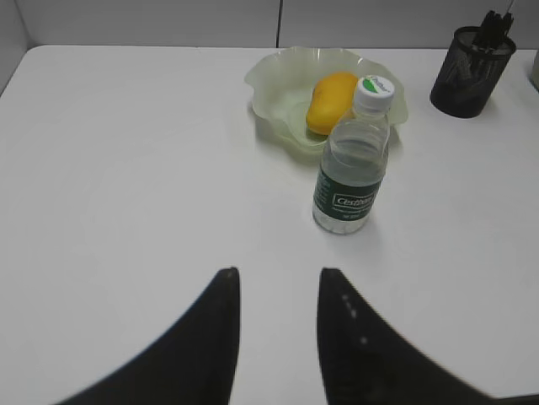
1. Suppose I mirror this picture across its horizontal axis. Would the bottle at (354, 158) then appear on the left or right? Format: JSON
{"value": "right"}
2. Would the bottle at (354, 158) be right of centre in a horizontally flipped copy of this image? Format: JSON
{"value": "no"}
